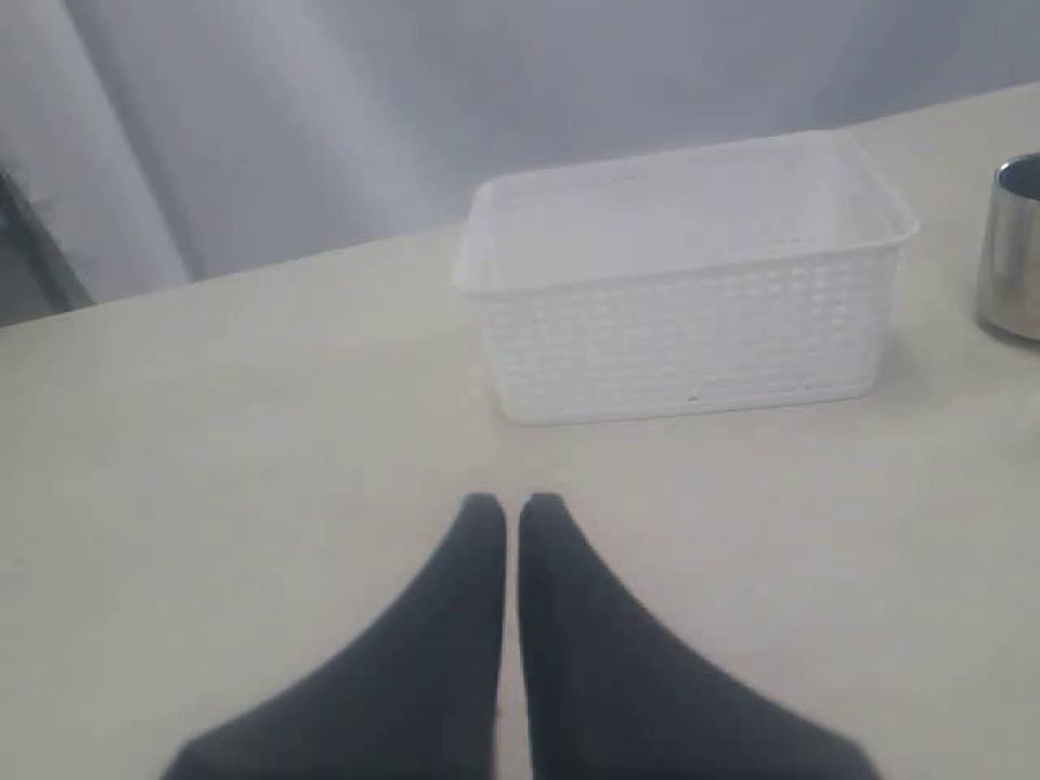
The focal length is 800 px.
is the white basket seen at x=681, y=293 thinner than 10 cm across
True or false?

False.

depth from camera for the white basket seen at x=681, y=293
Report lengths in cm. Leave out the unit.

36.9

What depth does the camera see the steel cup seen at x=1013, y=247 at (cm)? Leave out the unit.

39.0

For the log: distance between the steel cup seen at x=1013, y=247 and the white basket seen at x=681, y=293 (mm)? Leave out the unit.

166

